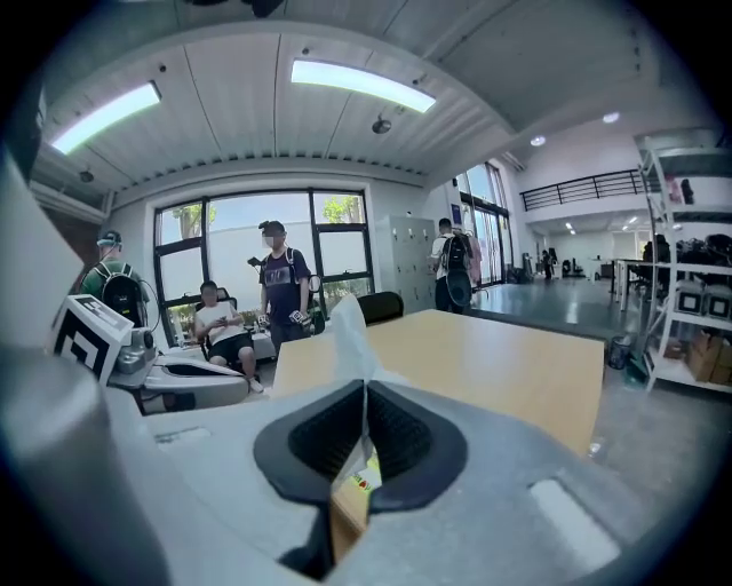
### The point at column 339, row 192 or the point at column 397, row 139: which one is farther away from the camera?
the point at column 339, row 192

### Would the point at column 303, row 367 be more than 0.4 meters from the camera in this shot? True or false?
true

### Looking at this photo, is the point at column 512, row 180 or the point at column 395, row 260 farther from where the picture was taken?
the point at column 512, row 180

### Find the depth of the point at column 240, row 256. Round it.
2.2 meters

